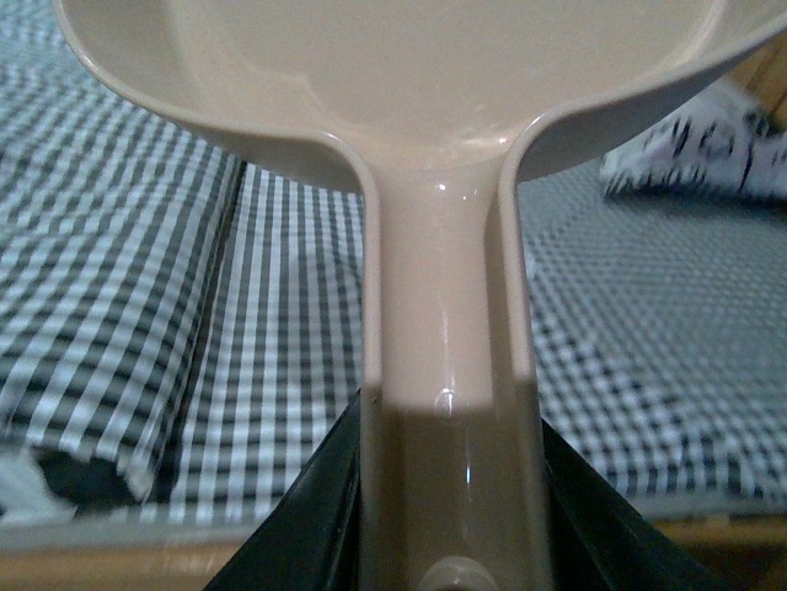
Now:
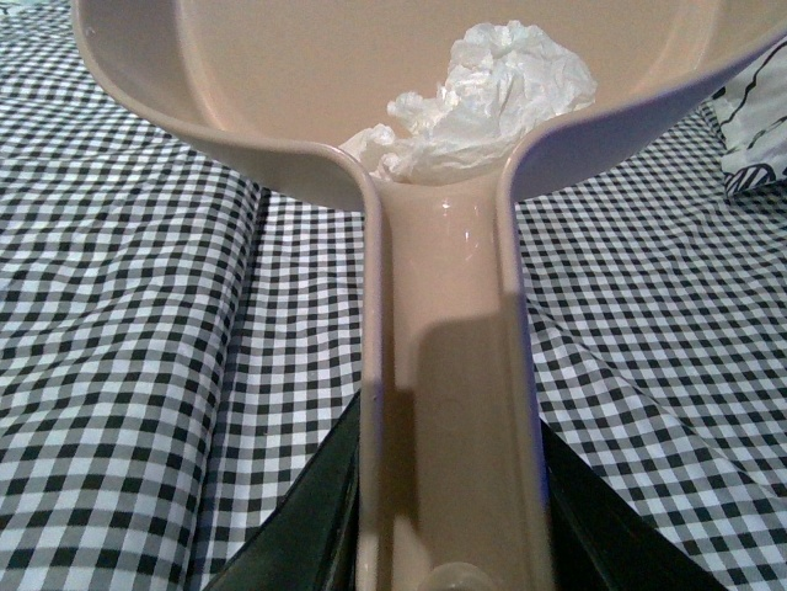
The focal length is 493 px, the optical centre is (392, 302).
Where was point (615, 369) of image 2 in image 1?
hidden
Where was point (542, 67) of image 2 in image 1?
out of view
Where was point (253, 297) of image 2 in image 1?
[238, 197]
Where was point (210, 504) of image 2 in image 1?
[208, 310]
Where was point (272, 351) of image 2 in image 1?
[253, 233]
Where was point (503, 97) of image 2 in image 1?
out of view
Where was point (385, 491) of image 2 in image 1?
on the gripper
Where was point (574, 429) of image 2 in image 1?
hidden
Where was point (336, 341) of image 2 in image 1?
[305, 232]
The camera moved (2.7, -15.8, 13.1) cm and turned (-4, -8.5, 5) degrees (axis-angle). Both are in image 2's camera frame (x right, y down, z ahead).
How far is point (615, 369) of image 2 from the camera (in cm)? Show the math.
Match in image 1: hidden, so can't triangulate
Depth by eye ≈ 45.0 cm
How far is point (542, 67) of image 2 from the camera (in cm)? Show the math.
Match in image 1: out of view, so can't triangulate
Depth by eye ≈ 15.1 cm
